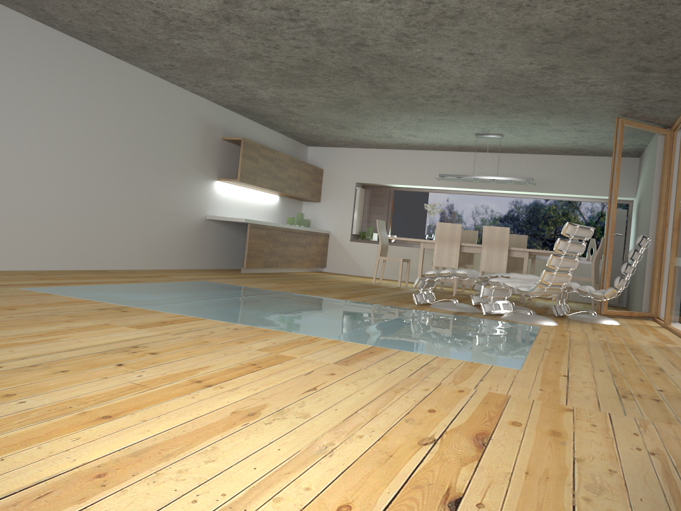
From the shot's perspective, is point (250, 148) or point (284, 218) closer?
point (250, 148)

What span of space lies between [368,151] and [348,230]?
61.7 inches

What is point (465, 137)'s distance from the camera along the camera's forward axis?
9354mm

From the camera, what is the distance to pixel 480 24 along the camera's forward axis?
4.78 meters

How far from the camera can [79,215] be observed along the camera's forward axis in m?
6.47

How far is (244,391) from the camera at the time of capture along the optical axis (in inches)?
84.7

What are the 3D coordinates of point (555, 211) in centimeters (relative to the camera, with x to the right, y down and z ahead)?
(382, -47, 1046)

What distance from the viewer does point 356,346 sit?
10.9 feet

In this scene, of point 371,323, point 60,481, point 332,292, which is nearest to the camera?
point 60,481

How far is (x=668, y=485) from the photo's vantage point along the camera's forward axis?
1614 millimetres

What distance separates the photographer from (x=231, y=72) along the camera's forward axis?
6933 mm

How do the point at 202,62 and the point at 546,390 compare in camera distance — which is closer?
the point at 546,390

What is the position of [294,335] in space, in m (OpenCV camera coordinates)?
(-0.28, 0.58, 3.54)

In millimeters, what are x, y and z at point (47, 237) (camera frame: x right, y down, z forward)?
(-3030, -6, 6098)

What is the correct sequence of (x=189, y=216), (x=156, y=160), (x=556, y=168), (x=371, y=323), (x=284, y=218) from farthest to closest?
1. (x=284, y=218)
2. (x=556, y=168)
3. (x=189, y=216)
4. (x=156, y=160)
5. (x=371, y=323)

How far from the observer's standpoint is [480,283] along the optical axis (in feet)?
22.6

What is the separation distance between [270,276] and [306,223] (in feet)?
7.64

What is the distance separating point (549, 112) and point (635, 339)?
10.7 feet

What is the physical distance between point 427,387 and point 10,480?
1.65 metres

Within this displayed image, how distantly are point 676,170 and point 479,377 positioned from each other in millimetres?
6102

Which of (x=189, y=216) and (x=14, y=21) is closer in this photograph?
(x=14, y=21)

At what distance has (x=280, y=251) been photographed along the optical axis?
9.67m

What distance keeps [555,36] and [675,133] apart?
3615 mm
